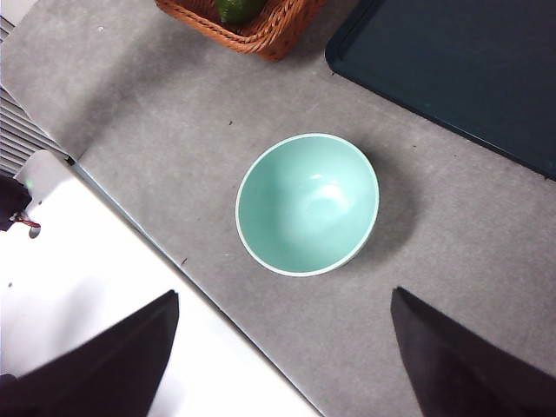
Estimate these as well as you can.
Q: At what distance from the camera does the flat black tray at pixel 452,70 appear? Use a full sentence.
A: The photo places the flat black tray at pixel 452,70 at a depth of 35.8 centimetres.
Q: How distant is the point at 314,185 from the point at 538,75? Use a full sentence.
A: The point at 538,75 and the point at 314,185 sit about 20.9 centimetres from each other.
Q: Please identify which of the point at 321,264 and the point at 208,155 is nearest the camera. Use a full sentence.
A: In this photo, of the point at 321,264 and the point at 208,155, the one closer to the camera is the point at 321,264.
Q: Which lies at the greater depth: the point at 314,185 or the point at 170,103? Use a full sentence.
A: In this photo, of the point at 314,185 and the point at 170,103, the more distant one is the point at 170,103.
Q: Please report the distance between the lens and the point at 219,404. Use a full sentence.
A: The point at 219,404 appears at a camera distance of 34.3 centimetres.
